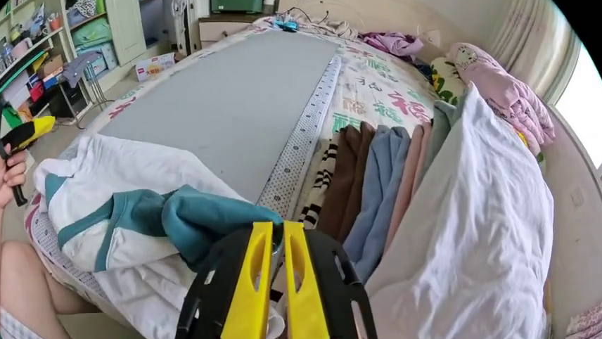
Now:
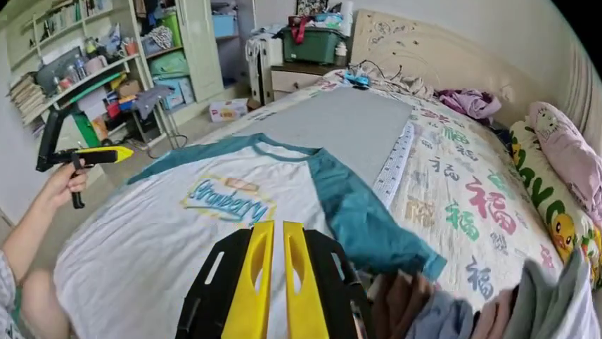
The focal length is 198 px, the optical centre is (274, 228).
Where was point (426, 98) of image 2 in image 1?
[351, 39]
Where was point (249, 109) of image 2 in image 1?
[176, 61]
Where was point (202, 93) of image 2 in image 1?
[124, 56]
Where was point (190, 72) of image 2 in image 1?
[113, 36]
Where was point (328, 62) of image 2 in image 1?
[255, 11]
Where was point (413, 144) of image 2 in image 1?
[341, 69]
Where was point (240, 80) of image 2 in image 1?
[162, 38]
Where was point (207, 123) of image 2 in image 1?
[133, 83]
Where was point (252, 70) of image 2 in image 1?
[178, 25]
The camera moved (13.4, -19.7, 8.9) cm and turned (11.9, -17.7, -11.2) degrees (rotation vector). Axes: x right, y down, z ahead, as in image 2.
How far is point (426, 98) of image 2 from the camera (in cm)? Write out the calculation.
In image 1: (351, 39)
Lens distortion: too large to triangulate
Depth by eye ≈ 123.5 cm
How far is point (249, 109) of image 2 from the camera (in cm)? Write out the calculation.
In image 1: (176, 61)
Lens distortion: too large to triangulate
Depth by eye ≈ 220.6 cm
